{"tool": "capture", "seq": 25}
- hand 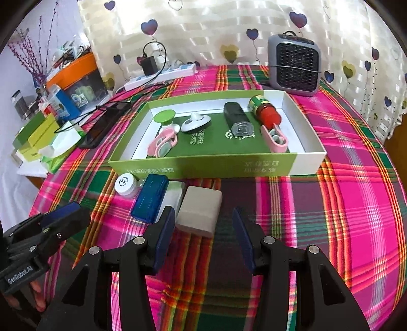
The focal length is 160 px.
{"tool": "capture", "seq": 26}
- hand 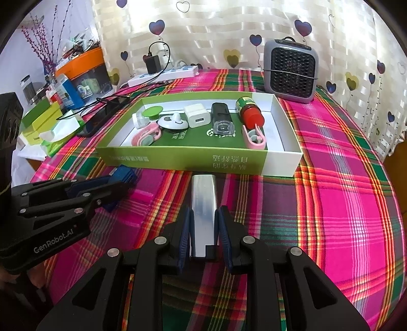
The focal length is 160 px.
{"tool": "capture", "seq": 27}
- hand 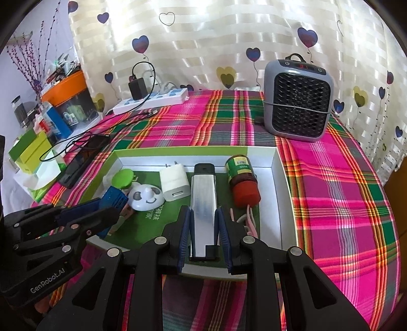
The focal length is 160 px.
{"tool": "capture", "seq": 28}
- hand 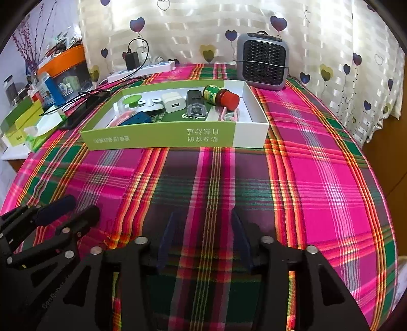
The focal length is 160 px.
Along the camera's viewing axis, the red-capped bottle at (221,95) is 21.2cm out.
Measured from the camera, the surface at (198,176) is 15.3cm away.
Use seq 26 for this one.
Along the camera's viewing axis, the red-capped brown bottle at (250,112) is 18.9cm out.
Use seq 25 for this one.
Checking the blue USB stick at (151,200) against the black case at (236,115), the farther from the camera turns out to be the black case.
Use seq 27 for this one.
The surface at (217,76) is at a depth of 41.4cm.
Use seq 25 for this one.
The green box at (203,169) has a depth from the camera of 15.3cm.
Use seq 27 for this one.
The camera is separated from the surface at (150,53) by 37.2cm.
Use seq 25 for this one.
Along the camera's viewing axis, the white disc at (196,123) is 19.8cm out.
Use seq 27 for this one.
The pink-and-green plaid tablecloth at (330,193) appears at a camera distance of 15.2cm.
